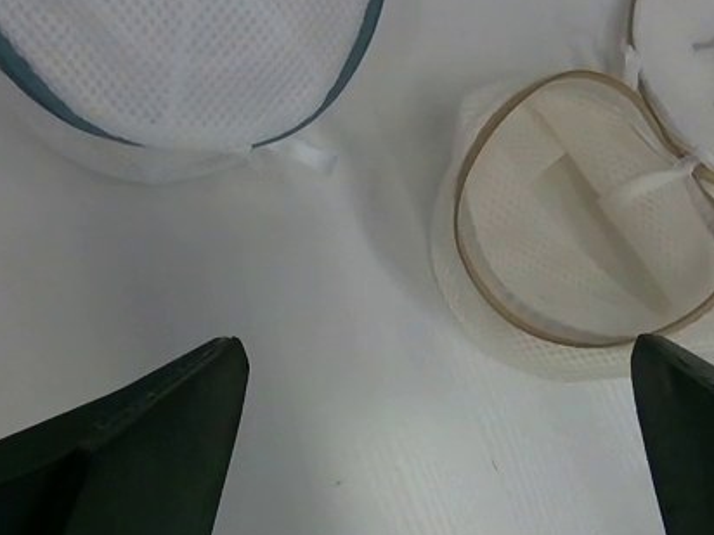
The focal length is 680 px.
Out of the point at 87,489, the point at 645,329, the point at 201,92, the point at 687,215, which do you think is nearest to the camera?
the point at 87,489

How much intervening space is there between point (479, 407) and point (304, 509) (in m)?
0.109

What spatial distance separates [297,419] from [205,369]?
247mm

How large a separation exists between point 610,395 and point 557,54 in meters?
0.204

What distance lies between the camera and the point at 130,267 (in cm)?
37.2

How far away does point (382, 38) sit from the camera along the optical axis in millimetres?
389

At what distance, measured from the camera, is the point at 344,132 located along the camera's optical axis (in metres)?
0.383

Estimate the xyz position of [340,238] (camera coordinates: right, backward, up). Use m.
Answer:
(-0.008, -0.378, 0.016)

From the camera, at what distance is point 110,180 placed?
0.375 m

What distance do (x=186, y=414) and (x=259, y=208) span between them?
0.870ft

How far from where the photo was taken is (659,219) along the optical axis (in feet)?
1.123

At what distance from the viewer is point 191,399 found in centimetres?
12.2

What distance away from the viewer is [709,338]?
1.025 ft

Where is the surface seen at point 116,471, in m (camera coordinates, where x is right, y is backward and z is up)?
(-0.033, -0.096, -0.028)

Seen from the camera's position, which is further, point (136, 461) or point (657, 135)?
point (657, 135)

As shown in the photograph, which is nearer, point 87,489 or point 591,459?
point 87,489

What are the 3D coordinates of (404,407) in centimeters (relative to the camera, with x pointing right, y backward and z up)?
(2.7, -37.1, -7.7)

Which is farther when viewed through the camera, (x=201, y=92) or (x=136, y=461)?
(x=201, y=92)

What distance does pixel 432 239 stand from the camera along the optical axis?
37.5 centimetres

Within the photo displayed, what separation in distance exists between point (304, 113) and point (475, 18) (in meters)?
0.150

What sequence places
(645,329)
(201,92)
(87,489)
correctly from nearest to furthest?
(87,489) < (201,92) < (645,329)

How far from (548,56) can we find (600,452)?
0.234 metres

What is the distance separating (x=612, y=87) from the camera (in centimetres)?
35.3
